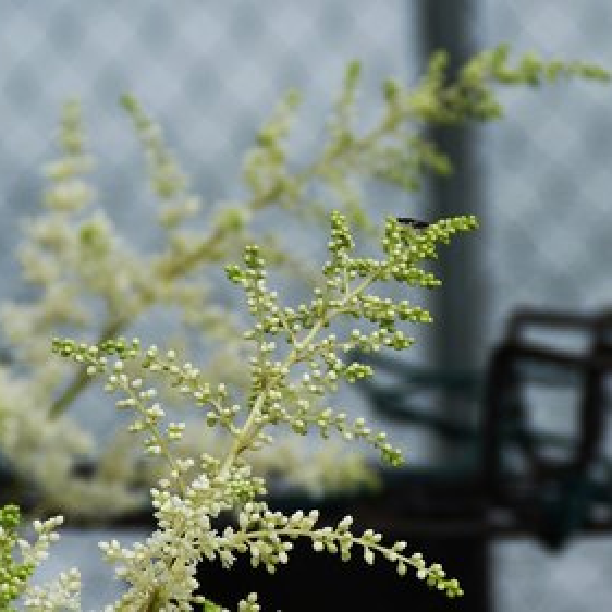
**Could you estimate how far the plant sprig seen at (264, 408) is from the camera in inches? Return JSON.**
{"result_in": 24.3}

**What distance separates the spot at (205, 499) from the camera in inches? Return JSON.**
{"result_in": 23.8}

**camera to the spot at (271, 401) distance pls
I need it in inches. Return JSON.**
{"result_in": 24.3}

**Please compute the straight-line distance between the plant sprig seen at (264, 408) and the spot at (205, 499). I need it in inches. Return JSON.**
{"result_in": 1.1}

